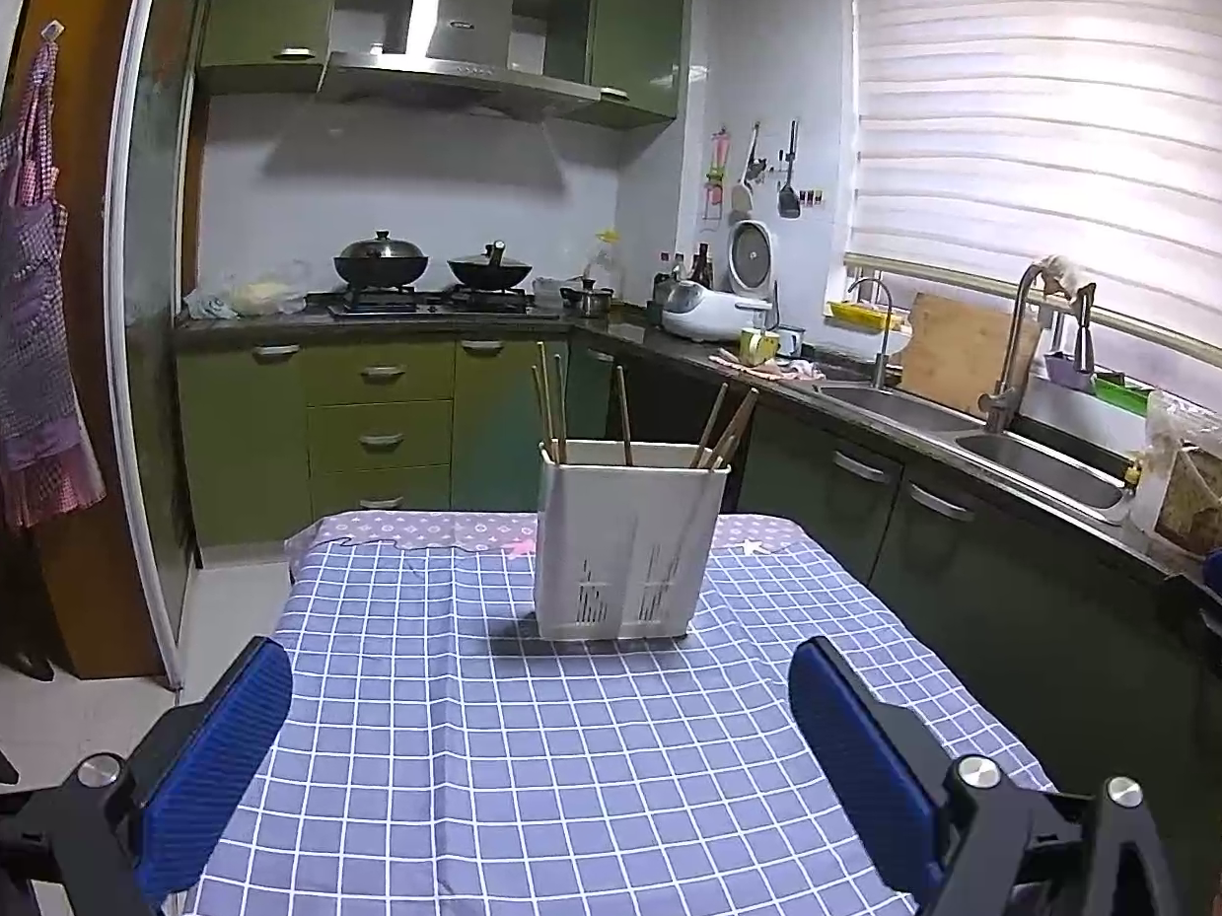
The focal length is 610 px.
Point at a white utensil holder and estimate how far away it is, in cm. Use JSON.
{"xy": [622, 535], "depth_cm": 46.5}
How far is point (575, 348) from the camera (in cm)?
200.0
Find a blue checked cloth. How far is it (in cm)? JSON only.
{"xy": [496, 847], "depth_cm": 30.1}
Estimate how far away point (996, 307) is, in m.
1.21
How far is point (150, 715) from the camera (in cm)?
116.9
